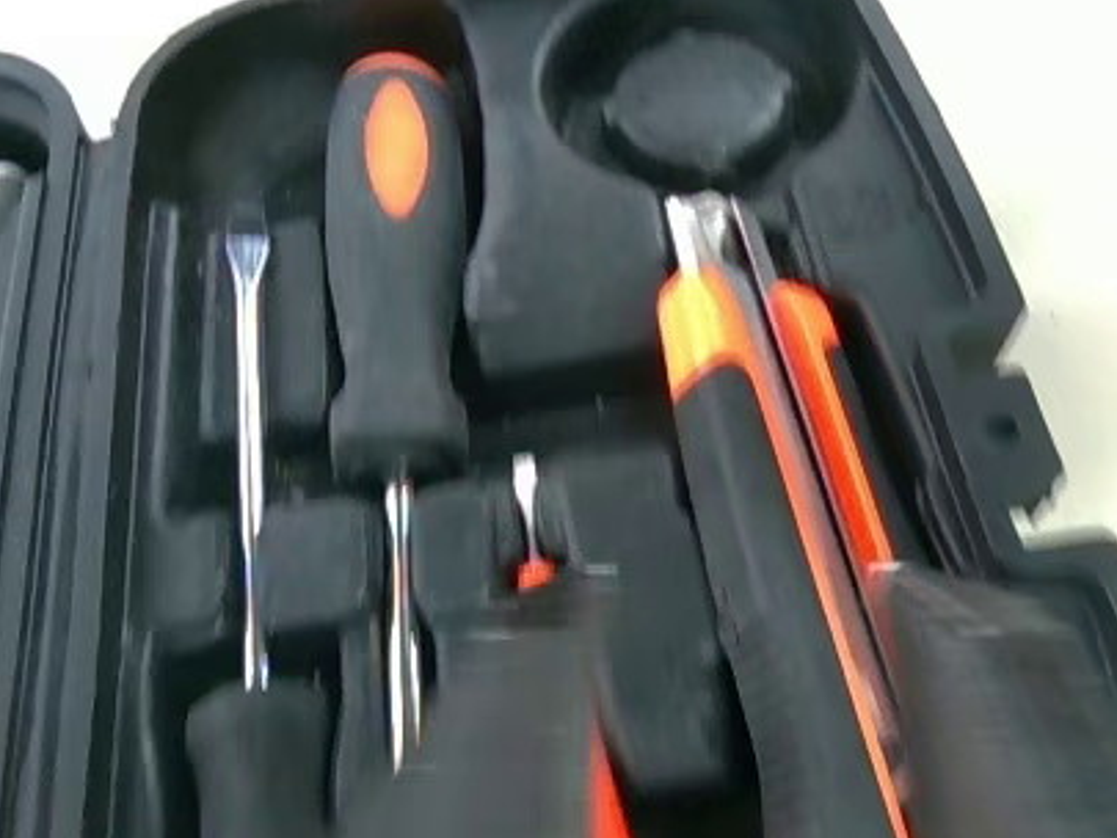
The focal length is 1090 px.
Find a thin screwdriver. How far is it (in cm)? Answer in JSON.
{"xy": [395, 191], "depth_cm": 18.9}
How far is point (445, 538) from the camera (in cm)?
16.2
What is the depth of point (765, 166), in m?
0.197
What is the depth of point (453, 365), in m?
0.181
